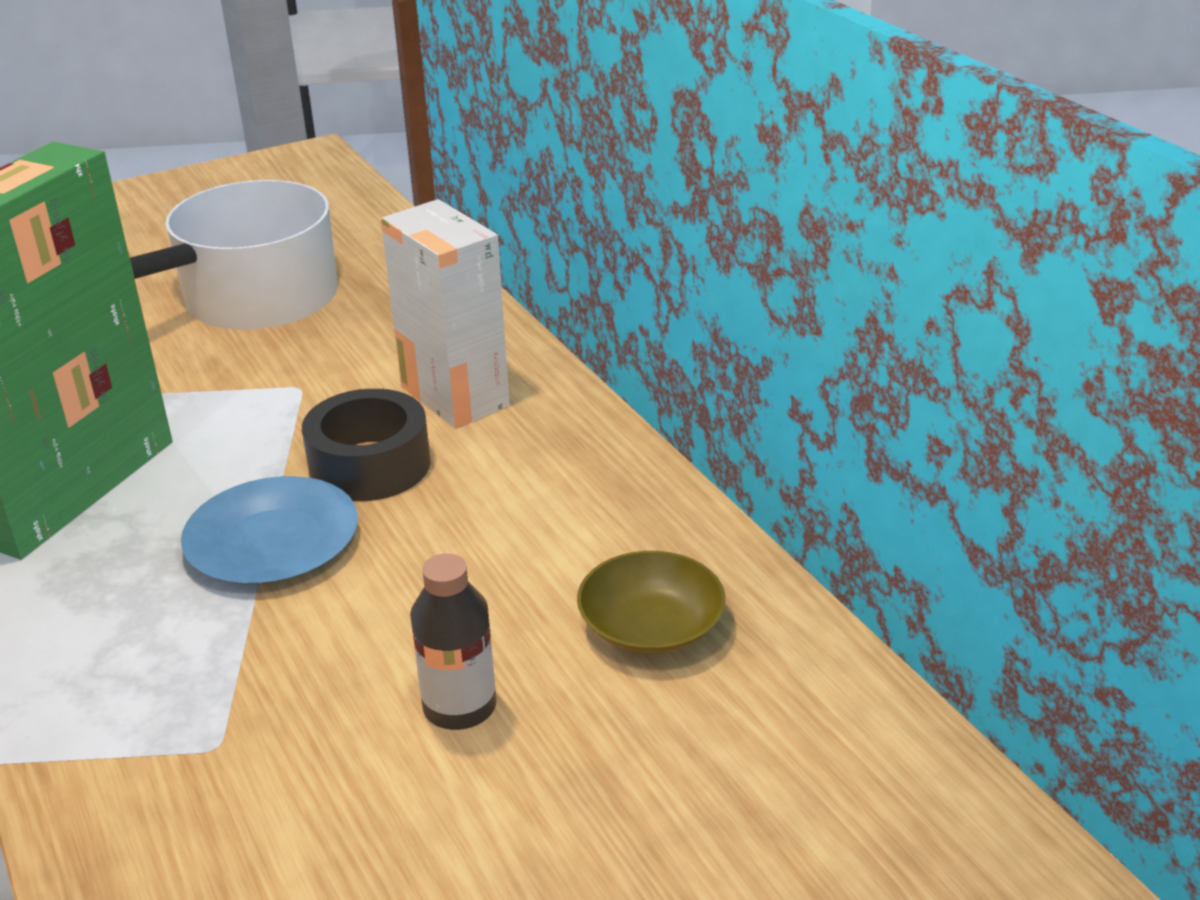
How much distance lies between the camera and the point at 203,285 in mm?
1468

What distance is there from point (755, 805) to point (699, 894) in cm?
8.2

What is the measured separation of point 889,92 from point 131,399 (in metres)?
0.69

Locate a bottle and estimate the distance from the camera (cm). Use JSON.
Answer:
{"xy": [453, 646], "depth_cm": 96.0}

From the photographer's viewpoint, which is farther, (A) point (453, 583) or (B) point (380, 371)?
(B) point (380, 371)

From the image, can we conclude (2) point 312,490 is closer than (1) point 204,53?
Yes

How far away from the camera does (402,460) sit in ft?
4.02

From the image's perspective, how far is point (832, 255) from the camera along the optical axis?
4.011ft

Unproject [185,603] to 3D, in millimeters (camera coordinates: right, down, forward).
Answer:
(-329, 122, 1124)

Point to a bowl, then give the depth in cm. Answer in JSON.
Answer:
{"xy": [651, 601], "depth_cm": 110.7}

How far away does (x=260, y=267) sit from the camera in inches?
57.04

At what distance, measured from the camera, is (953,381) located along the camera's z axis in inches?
44.34

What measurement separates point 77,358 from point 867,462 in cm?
68.6

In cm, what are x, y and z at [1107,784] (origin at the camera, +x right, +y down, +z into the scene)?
(39.6, 26.1, 110.4)

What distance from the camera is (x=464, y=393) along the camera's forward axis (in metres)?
1.31

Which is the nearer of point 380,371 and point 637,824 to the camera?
point 637,824

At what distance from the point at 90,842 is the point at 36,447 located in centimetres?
37.0

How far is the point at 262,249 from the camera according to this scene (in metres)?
1.44

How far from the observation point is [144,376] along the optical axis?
1258 millimetres
